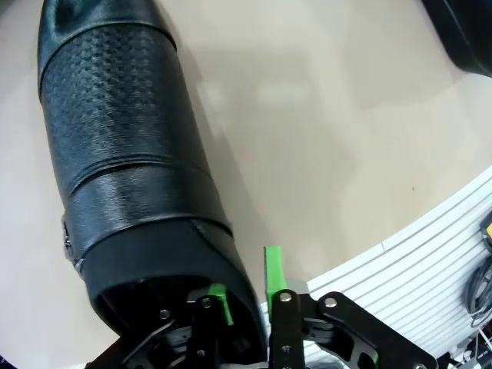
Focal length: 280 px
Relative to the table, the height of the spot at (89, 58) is 4.8 centimetres.
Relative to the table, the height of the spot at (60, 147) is 5.9 centimetres.
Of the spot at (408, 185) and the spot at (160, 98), the spot at (160, 98) is higher.
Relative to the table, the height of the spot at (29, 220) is 0.0 centimetres.
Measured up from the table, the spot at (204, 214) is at 6.8 centimetres.
